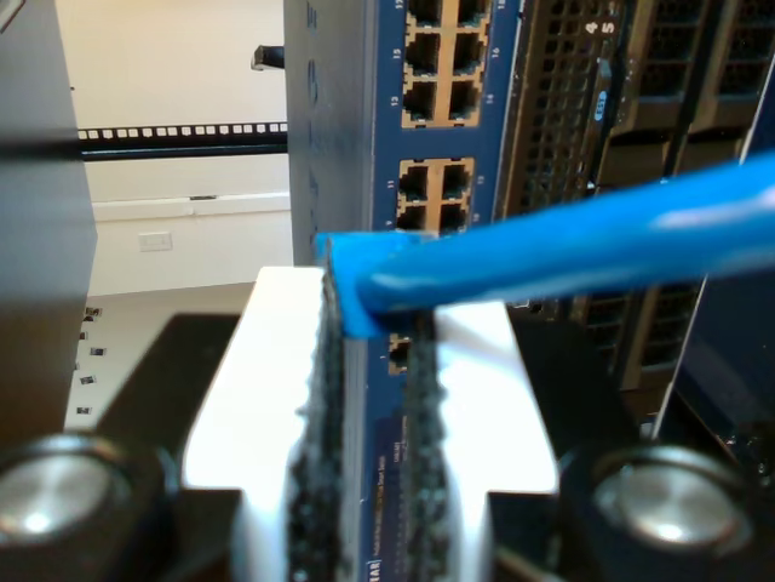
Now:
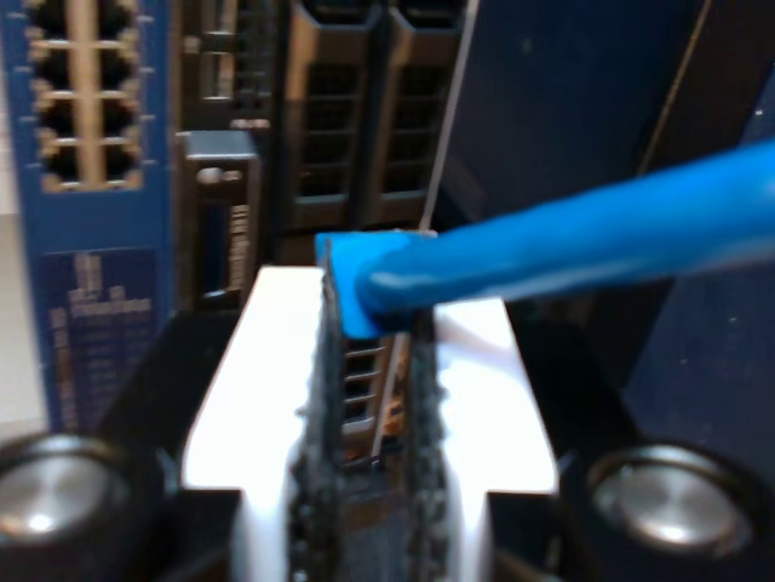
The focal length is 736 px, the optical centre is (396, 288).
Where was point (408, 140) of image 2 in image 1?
[665, 325]
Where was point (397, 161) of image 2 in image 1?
[655, 341]
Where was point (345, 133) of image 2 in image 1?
[617, 324]
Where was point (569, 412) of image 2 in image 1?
on the gripper
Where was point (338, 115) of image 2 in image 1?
[613, 311]
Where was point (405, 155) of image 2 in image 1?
[661, 336]
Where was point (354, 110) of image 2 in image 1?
[625, 307]
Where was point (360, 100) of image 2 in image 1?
[631, 299]
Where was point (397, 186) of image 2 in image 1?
[653, 359]
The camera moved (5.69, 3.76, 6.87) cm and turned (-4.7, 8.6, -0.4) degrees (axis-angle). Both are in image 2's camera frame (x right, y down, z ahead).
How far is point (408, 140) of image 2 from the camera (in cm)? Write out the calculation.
Match in image 1: (665, 325)
Lens distortion: small
With the camera's turn undone = (665, 325) rotated by (4.7, -8.6, 0.4) degrees = (545, 266)
Parallax in x = 545 − 408 = 137 px
Pixels from centre = 545 − 396 = 149 px
Depth = (focal length × move right − pixels from centre × move ahead) / parallax = (736 × 5.69 − 149 × 6.87) / 137 = (4187.84 − 1023.63) / 137 = 3164.21 / 137 = 23.1 cm
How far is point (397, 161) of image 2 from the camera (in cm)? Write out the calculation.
Match in image 1: (655, 341)
Lens distortion: small
With the camera's turn undone = (655, 341) rotated by (4.7, -8.6, 0.4) degrees = (536, 281)
Parallax in x = 536 − 397 = 139 px
Pixels from centre = 536 − 396 = 140 px
Depth = (focal length × move right − pixels from centre × move ahead) / parallax = (736 × 5.69 − 140 × 6.87) / 139 = (4187.84 − 961.8) / 139 = 3226.04 / 139 = 23.2 cm
